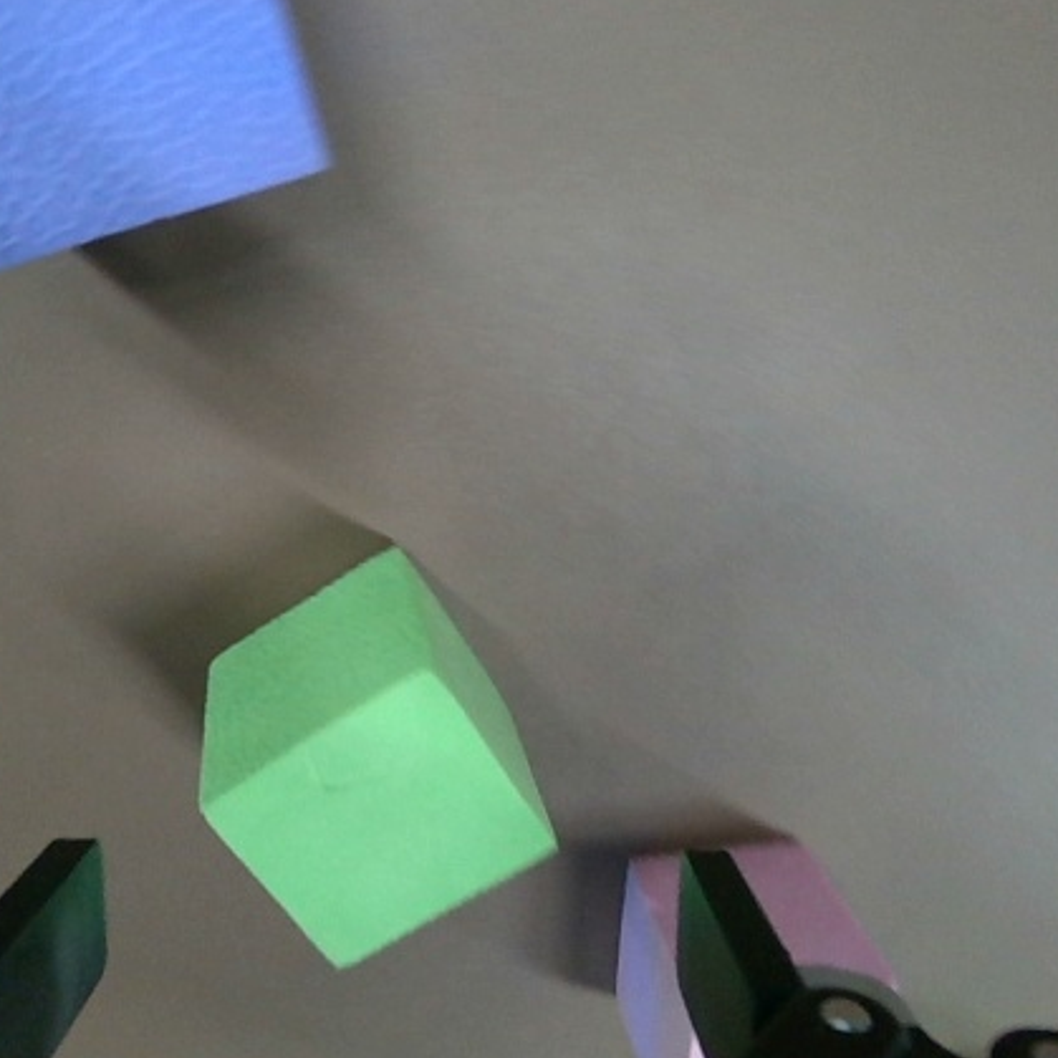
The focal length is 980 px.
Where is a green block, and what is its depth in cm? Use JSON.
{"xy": [364, 773], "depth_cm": 21.0}
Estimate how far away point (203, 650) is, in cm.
26.0
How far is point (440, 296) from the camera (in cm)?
23.2
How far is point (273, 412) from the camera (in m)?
0.237
